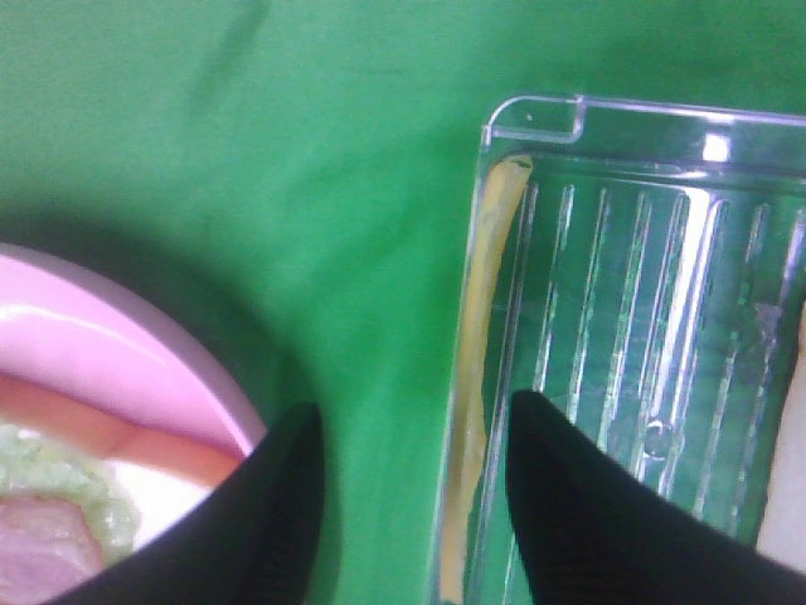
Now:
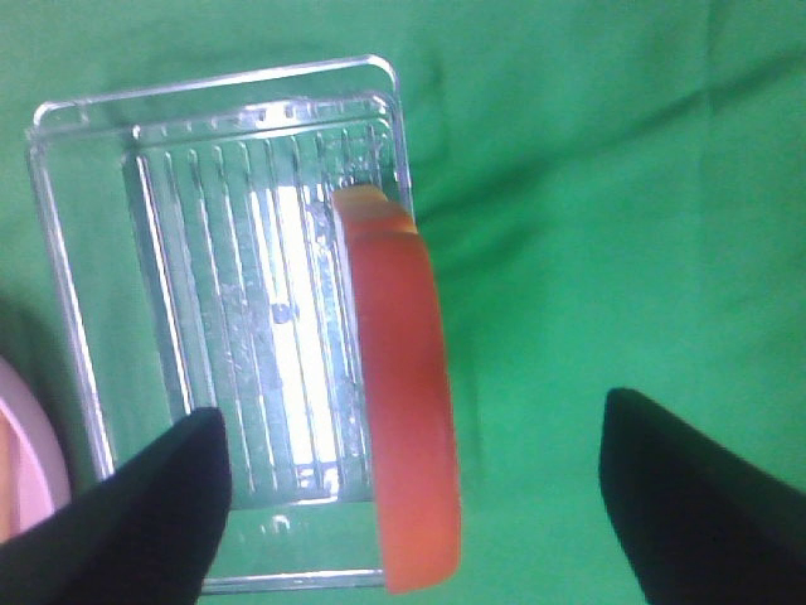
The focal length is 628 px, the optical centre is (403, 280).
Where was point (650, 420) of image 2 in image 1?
on the gripper
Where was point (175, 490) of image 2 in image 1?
on the gripper
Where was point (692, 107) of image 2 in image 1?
out of view
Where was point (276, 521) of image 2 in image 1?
out of view
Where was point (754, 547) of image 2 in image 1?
on the gripper
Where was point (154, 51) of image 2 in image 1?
[604, 37]
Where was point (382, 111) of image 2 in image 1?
out of view
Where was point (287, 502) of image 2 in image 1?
out of view
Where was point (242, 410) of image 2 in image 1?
hidden
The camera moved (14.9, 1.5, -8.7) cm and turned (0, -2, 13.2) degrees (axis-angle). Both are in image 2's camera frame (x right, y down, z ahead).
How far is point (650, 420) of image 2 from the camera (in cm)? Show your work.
Match in image 1: it moves with the camera, so can't triangulate
Estimated depth ≈ 10.4 cm
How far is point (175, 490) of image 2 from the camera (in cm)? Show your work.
Match in image 1: it moves with the camera, so can't triangulate
Estimated depth ≈ 9.5 cm
